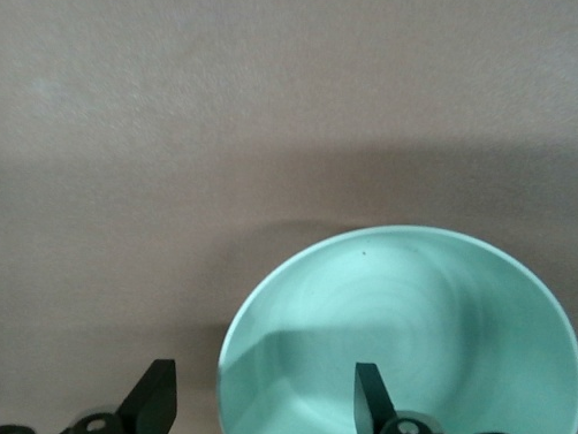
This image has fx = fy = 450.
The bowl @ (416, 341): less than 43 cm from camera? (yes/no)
yes
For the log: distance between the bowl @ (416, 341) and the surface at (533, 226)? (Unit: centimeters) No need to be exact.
About 7 cm.
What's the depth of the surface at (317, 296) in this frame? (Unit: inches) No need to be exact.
It's 7 in away.
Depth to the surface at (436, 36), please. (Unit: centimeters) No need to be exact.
Maybe 16 cm.
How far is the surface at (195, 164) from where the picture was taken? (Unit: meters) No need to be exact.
Roughly 0.18 m from the viewpoint.
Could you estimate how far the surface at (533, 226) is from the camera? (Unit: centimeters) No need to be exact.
18 cm from the camera.
